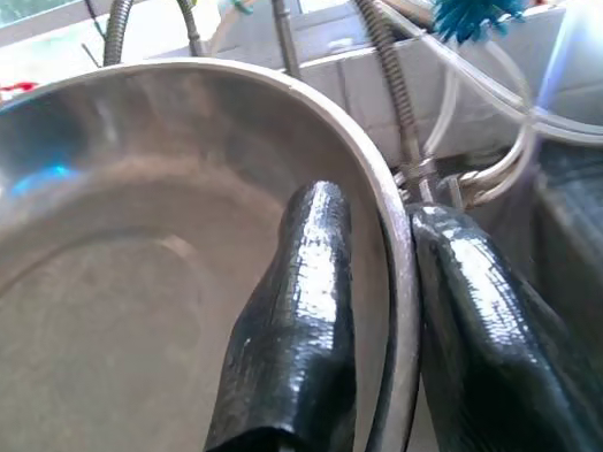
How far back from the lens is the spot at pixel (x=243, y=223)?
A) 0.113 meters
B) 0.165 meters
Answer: B)
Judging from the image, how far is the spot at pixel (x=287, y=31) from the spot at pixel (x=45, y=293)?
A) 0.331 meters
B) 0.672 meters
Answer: A)
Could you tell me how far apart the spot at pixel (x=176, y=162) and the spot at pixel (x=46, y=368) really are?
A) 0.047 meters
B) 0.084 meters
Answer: B)
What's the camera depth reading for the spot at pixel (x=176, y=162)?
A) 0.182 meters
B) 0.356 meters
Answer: A)
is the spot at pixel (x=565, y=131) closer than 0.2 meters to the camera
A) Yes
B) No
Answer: B)
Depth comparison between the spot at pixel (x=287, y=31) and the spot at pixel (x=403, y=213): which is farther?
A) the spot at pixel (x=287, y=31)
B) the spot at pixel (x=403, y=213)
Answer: A)
